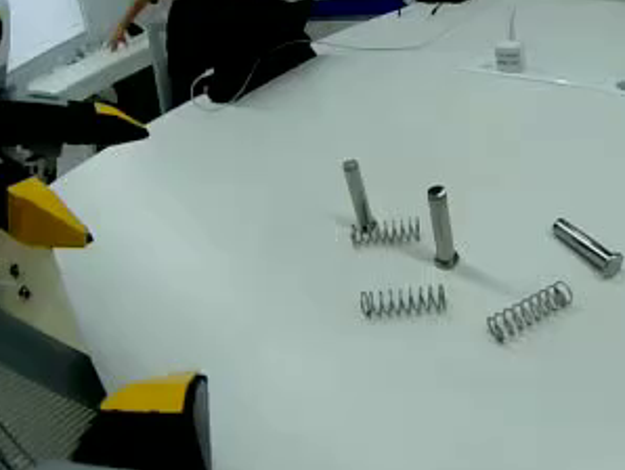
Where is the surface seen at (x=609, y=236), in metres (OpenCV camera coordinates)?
(0.201, 0.006, 0.253)

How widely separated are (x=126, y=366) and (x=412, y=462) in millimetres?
213

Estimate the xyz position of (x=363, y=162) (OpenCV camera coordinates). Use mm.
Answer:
(50, -71, 430)

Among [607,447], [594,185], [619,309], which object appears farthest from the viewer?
[594,185]

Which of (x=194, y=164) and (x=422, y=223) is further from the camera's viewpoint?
(x=194, y=164)

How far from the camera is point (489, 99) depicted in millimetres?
472

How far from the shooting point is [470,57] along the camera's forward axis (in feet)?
1.988

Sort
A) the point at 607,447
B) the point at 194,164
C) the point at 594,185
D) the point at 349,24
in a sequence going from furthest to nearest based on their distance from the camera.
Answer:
the point at 349,24
the point at 194,164
the point at 594,185
the point at 607,447

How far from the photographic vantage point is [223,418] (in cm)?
24.3

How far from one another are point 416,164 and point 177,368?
27.4 cm

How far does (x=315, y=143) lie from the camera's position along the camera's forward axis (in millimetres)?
494

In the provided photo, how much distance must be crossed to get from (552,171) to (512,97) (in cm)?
17.4

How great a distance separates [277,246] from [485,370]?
0.647 feet

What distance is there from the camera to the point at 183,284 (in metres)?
0.357

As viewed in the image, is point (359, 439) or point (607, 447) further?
point (359, 439)

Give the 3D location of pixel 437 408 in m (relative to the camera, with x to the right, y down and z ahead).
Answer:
(0.058, 0.091, 0.209)

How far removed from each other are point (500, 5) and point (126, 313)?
3.348 feet

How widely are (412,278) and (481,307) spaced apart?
54mm

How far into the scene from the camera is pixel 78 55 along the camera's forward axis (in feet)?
9.729

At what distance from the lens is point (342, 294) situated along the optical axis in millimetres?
297

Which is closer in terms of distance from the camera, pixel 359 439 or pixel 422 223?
pixel 359 439

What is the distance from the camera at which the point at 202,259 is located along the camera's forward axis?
37.7cm

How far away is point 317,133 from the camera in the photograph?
0.517 meters
